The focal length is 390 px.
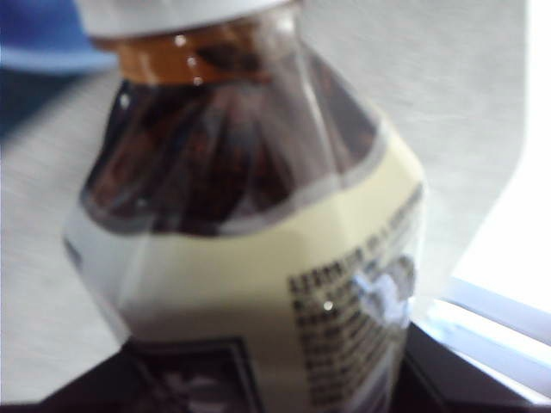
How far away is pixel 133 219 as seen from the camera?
0.502ft

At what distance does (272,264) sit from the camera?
152 mm

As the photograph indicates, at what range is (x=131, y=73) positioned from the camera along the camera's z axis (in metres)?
0.205

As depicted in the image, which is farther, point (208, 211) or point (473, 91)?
point (473, 91)

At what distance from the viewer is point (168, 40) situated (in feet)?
0.670

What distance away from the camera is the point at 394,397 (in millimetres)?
87

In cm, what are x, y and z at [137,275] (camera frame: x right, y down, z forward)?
(-2.6, 1.3, 7.0)

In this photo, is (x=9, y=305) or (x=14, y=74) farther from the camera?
(x=9, y=305)

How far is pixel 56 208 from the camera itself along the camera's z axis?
0.651 ft

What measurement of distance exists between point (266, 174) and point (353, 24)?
0.184 m

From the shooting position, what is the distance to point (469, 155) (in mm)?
547

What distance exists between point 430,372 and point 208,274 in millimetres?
51

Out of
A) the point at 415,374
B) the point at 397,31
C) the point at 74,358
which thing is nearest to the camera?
the point at 415,374

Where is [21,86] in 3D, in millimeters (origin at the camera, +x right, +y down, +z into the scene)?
(-115, -52, 171)

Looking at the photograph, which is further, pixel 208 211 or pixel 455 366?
pixel 208 211

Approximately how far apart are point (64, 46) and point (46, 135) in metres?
0.043

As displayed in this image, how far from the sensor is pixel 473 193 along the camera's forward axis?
1.958 feet

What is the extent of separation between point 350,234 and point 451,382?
203 millimetres

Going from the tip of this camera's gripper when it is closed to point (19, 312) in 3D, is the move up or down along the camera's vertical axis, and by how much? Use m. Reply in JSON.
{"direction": "down", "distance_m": 0.025}

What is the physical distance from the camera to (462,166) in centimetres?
54.0

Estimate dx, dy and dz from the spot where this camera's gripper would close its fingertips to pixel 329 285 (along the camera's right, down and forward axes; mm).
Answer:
(15, -2, 13)

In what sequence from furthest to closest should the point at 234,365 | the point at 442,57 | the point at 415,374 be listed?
the point at 442,57 → the point at 415,374 → the point at 234,365

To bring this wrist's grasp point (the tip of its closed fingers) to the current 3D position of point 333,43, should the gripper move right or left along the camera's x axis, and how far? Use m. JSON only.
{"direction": "right", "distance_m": 0.039}

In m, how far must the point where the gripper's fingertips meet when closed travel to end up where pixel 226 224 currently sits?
0.041

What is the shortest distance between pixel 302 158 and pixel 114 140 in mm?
120

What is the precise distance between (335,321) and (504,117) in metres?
0.652

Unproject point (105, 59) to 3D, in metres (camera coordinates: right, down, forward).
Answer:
(-0.088, -0.073, 0.194)
